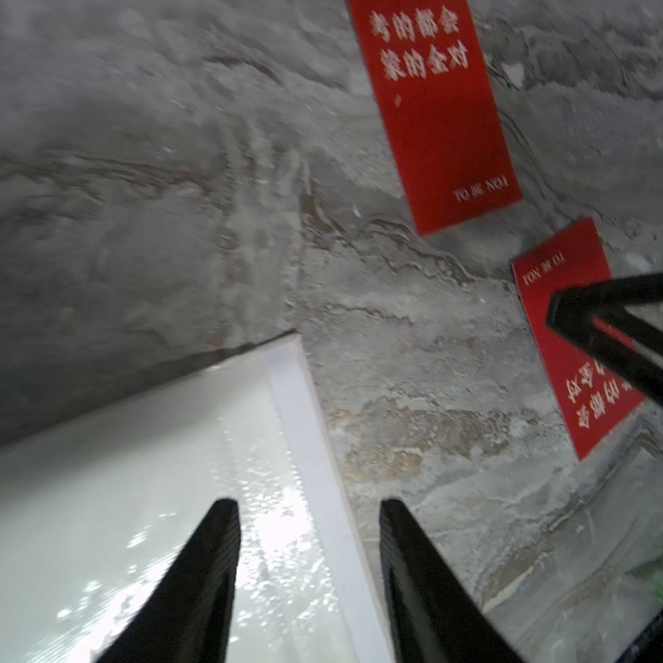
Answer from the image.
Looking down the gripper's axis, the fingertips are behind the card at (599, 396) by 16.0 centimeters.
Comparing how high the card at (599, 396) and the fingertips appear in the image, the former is higher.
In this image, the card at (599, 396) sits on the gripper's right.
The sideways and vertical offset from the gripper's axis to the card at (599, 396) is 21.6 centimeters to the right and 9.0 centimeters down.
